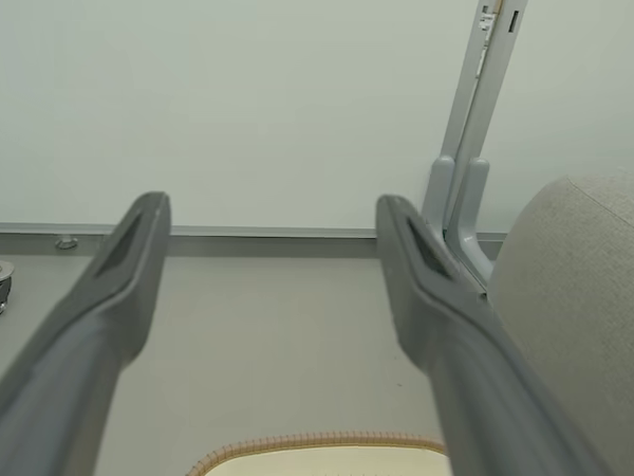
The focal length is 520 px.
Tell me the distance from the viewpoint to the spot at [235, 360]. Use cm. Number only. 78.5
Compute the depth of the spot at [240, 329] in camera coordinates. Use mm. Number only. 840
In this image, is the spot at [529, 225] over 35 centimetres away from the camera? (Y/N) Y
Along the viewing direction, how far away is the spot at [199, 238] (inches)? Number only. 40.7
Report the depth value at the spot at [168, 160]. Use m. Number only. 0.847
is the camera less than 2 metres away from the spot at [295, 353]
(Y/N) Y
